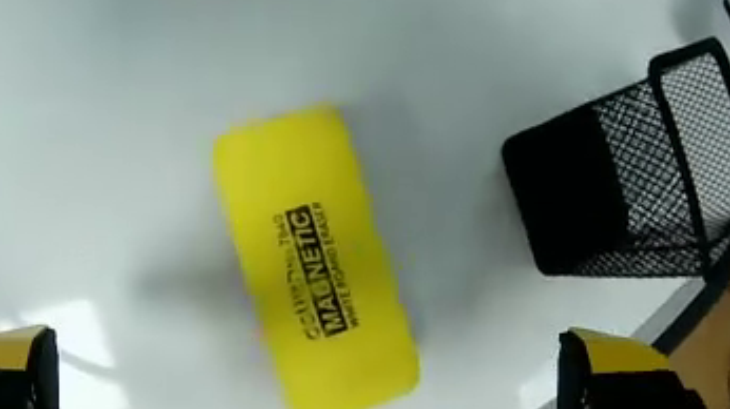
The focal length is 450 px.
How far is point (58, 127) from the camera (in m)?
0.17
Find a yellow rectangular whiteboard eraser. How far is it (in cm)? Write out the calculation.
Location: (319, 273)
Opposite edges: (247, 286), (379, 244)
Span in the image = sqrt((379 - 247)^2 + (286 - 244)^2) = 139 px
Physical span: about 4.8 cm
Distance from the camera = focal length * physical span / span in the image = 450 * 4.8 / 139 = 15.5 cm
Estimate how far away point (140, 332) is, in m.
0.15
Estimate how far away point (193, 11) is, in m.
0.19
